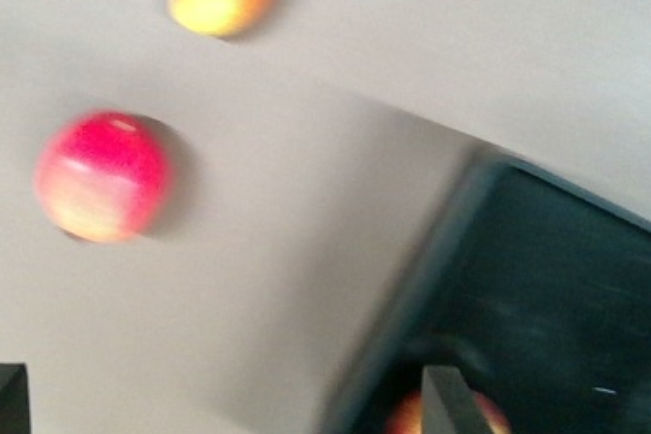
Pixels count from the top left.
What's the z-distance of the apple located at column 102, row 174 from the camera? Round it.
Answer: The camera is 38 cm from the apple located at column 102, row 174.
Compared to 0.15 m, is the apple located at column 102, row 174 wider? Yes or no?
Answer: no
